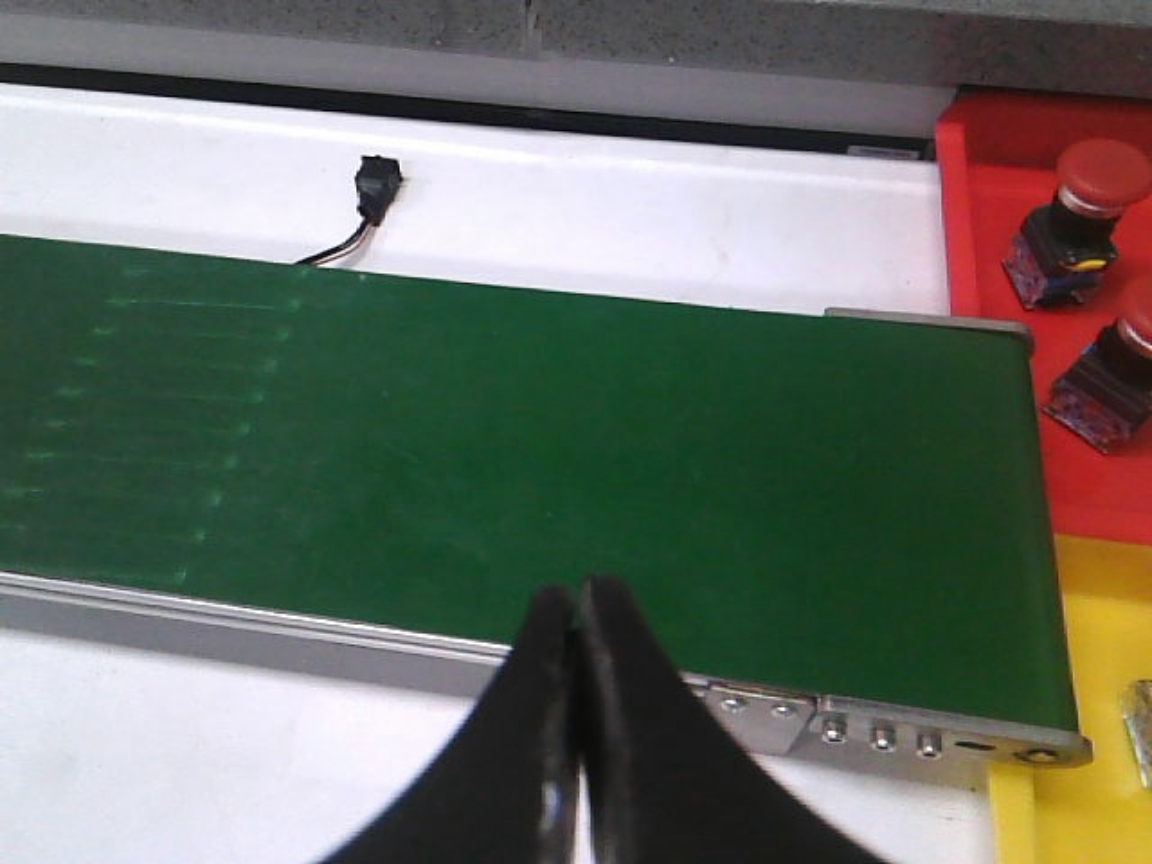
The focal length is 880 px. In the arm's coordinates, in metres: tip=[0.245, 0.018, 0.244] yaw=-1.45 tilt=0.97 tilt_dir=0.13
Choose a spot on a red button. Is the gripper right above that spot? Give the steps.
Red button: pixel (1106, 171)
Where the gripper would land: (611, 862)
Gap right in the picture ≈ 0.219 m
Gap up in the picture ≈ 0.256 m
Picture right, in the arm's axes = (cos(yaw), sin(yaw)) = (cos(-1.45), sin(-1.45)) = (0.121, -0.993)
Picture up, in the arm's axes = (-sin(yaw), cos(yaw)) = (0.993, 0.121)
Move = gap right × picture right + gap up × picture up = 0.219 × (0.121, -0.993) + 0.256 × (0.993, 0.121) = (0.281, -0.186) m
New position = tip + move = (0.245, 0.018) + (0.281, -0.186) = (0.526, -0.168) m
Distance to move = √(0.281² + (-0.186)²) = 0.337 m
Lined up (within 0.02 m)? 0.337 ≥ 0.02, so no
